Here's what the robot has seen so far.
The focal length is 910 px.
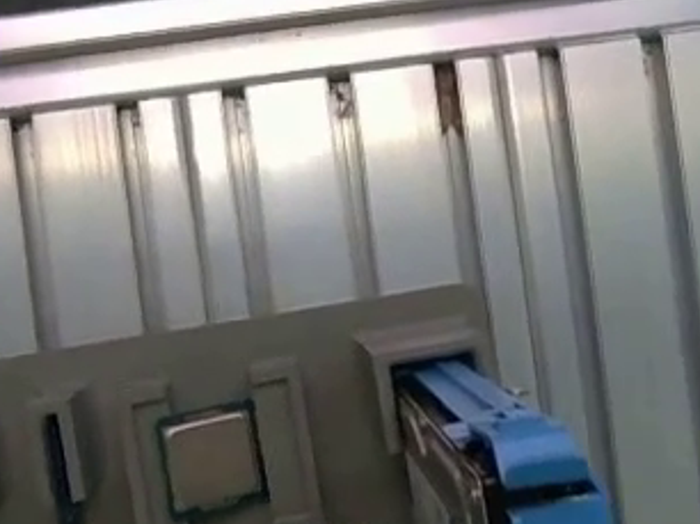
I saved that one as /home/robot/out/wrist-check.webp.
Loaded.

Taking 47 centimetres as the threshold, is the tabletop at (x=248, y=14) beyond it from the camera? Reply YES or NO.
NO.

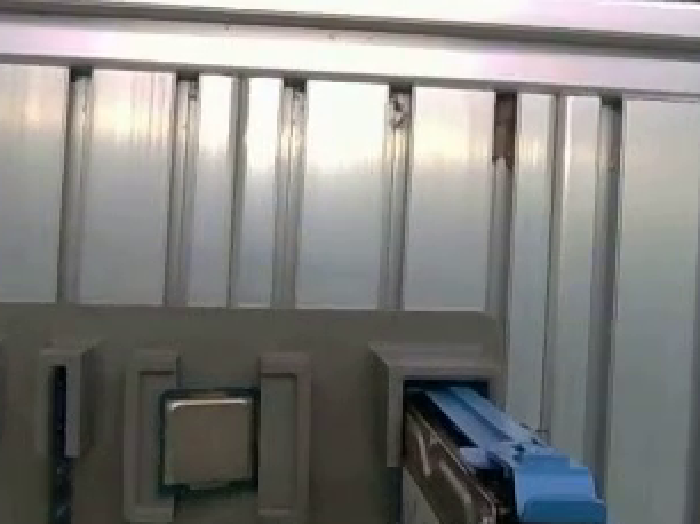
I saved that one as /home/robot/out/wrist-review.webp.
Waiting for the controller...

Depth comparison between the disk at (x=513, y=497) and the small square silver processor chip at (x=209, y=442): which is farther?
The small square silver processor chip.

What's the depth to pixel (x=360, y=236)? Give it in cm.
34.2 centimetres.

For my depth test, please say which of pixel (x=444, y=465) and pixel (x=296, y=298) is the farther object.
Pixel (x=296, y=298).

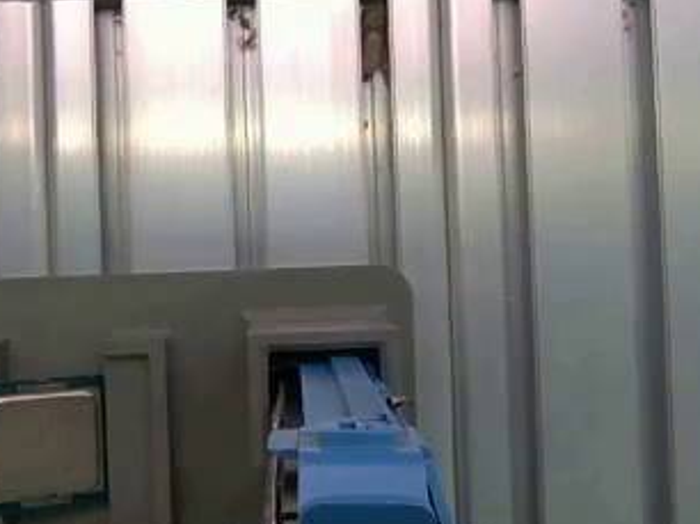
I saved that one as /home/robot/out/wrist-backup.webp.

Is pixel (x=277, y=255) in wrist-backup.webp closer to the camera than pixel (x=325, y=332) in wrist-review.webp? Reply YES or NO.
YES.

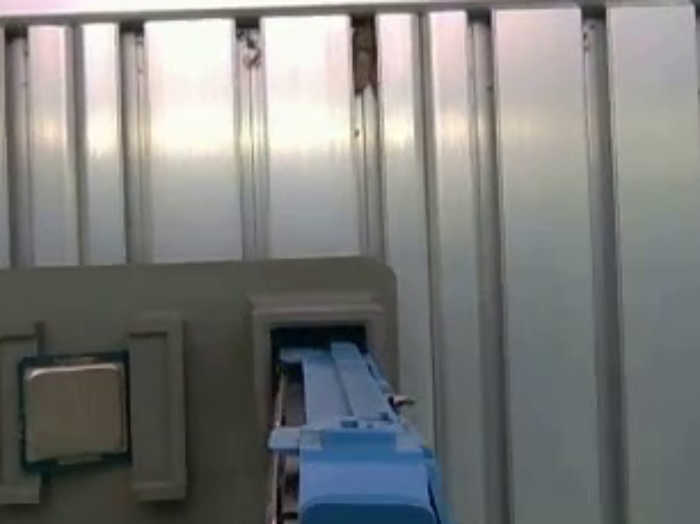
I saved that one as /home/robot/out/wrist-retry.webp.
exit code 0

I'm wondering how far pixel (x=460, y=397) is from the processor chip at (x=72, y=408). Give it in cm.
13.0 centimetres.

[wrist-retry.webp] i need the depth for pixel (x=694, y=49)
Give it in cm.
32.2 centimetres.

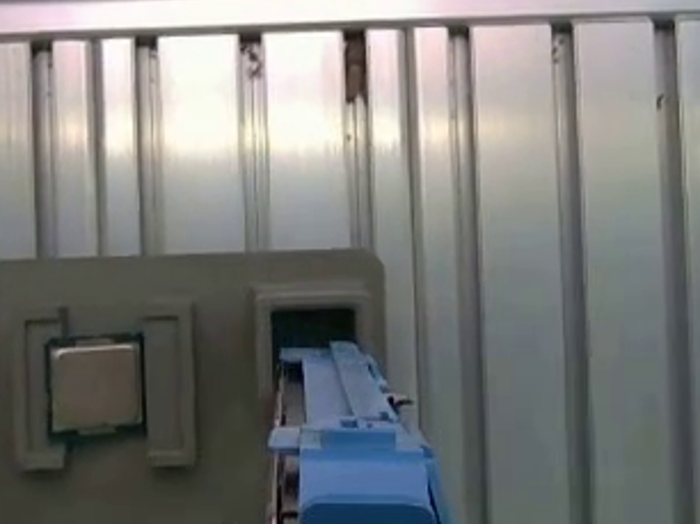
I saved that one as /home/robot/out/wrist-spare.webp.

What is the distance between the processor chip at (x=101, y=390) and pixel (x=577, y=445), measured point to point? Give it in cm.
18.2 centimetres.

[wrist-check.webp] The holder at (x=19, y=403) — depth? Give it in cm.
32.2 centimetres.

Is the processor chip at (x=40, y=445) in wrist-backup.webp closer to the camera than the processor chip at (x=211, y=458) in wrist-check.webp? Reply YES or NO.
YES.

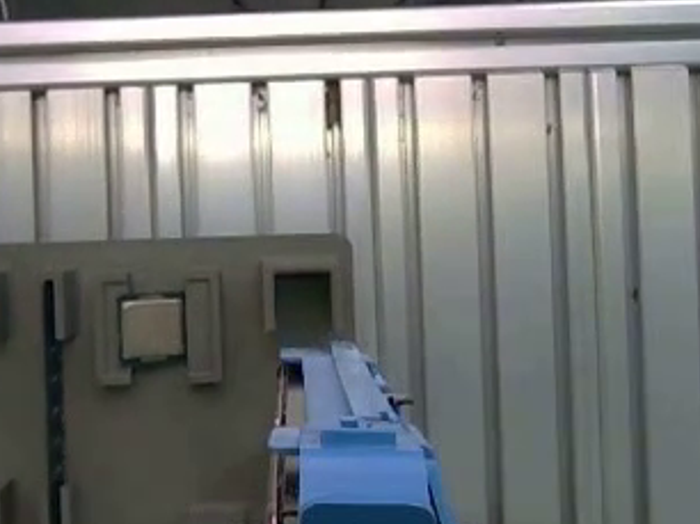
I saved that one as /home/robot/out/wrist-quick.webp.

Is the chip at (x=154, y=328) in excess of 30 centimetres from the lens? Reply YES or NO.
YES.

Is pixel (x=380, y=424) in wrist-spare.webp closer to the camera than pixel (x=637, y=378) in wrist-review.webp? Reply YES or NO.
YES.

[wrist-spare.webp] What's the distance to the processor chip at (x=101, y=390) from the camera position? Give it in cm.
32.5 centimetres.

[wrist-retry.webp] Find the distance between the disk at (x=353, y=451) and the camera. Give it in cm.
13.8 centimetres.

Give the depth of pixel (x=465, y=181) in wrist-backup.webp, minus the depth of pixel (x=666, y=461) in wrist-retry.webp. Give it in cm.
-4.7 centimetres.

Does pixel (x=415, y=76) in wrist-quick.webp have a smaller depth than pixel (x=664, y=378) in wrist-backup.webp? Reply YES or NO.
NO.

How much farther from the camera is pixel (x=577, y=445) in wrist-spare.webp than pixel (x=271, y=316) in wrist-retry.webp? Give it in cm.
8.8 centimetres.

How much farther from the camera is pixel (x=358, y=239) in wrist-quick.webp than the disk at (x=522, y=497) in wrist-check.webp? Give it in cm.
31.1 centimetres.

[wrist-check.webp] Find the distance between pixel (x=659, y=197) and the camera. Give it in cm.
35.2 centimetres.

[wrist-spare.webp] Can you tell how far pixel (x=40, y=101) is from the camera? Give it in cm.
34.3 centimetres.

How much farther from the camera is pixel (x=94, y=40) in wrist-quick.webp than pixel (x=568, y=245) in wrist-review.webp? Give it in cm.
13.2 centimetres.

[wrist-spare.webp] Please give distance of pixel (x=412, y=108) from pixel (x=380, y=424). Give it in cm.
21.6 centimetres.

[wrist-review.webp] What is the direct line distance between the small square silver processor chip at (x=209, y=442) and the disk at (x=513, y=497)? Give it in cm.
15.6 centimetres.

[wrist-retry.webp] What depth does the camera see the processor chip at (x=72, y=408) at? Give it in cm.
29.0 centimetres.

